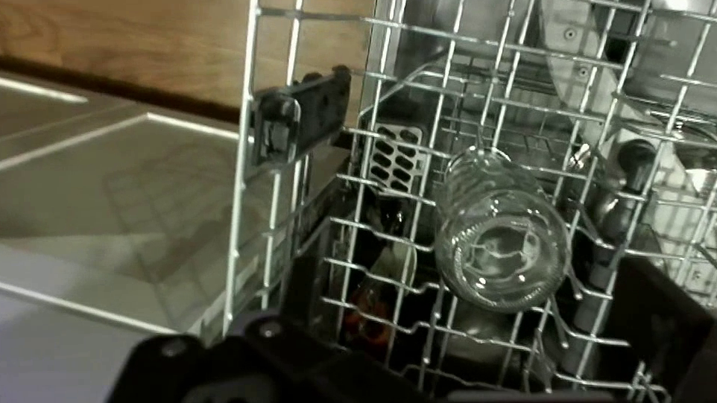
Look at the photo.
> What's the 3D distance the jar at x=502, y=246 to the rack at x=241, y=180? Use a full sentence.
The direct distance between the jar at x=502, y=246 and the rack at x=241, y=180 works out to 5.8 in.
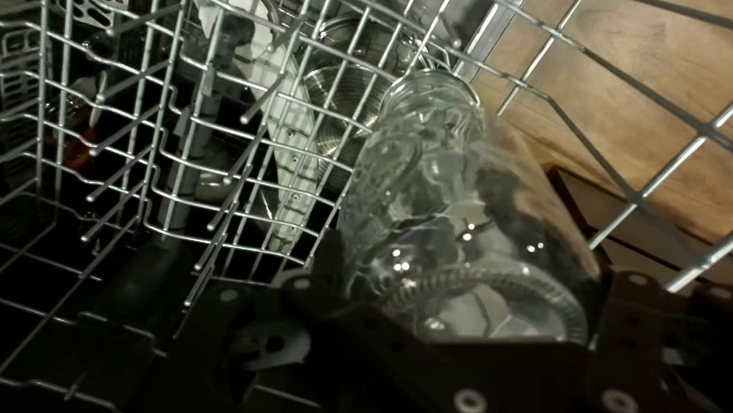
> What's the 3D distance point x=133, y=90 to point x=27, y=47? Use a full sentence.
The direct distance between point x=133, y=90 and point x=27, y=47 works out to 3.1 in.
